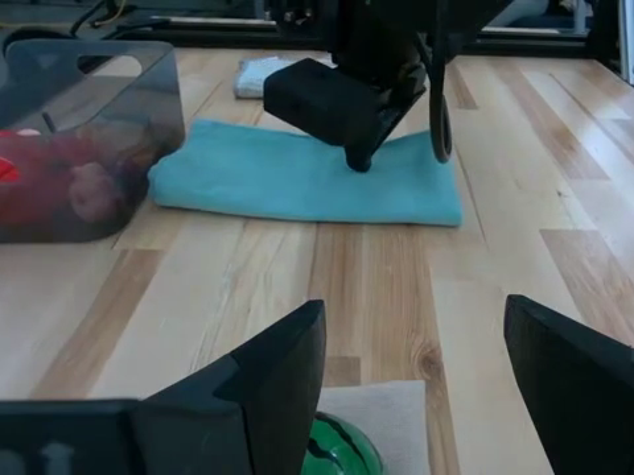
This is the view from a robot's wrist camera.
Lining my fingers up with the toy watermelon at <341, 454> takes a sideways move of 2 cm to the left.
